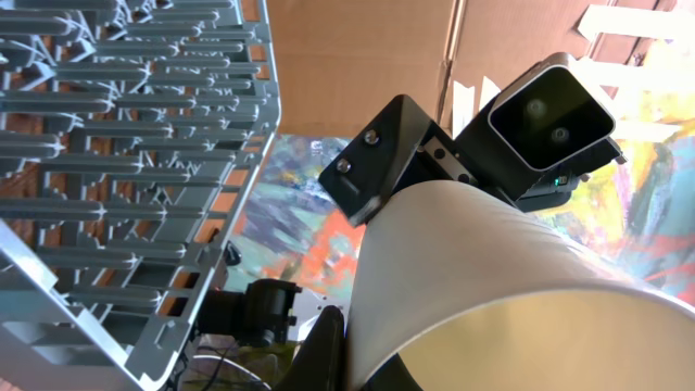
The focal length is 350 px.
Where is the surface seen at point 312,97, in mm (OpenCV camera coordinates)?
(-94, -256, 906)

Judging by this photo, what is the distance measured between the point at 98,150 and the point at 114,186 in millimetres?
39

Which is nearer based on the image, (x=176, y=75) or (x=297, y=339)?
(x=176, y=75)

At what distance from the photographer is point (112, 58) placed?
330 millimetres

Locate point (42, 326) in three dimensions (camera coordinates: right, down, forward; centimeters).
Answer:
(-20.1, 8.5, 22.9)

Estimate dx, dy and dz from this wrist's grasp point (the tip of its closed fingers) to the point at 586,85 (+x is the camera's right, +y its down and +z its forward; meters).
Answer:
(0.110, -0.085, 0.064)

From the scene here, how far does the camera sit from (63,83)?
0.979ft

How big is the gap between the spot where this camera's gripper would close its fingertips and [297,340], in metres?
0.411

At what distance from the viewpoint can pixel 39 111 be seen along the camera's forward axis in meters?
0.245

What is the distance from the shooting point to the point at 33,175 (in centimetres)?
27.1

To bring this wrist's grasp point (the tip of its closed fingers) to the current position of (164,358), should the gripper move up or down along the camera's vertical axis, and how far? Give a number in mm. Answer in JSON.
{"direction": "down", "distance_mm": 115}

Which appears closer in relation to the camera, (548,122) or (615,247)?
(548,122)

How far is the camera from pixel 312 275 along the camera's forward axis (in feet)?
3.961

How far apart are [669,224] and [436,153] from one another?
137.8 cm

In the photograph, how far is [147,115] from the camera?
396 millimetres

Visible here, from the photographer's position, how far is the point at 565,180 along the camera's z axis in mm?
184

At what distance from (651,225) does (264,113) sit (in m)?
1.265

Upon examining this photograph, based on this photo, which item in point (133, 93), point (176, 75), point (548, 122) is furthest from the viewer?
point (176, 75)

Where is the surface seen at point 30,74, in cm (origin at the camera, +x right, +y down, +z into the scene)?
(-24.1, -9.3, 26.5)

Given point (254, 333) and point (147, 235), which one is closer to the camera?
point (147, 235)

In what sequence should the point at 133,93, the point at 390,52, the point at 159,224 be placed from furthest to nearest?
the point at 390,52
the point at 159,224
the point at 133,93

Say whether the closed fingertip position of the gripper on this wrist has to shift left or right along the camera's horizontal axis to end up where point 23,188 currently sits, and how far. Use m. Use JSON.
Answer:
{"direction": "left", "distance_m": 0.244}

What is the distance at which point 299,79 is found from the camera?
2.888 ft

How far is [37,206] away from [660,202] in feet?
4.827

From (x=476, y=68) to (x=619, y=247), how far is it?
0.822 metres

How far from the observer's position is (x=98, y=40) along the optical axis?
318 mm

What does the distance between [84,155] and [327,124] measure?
2.308 feet
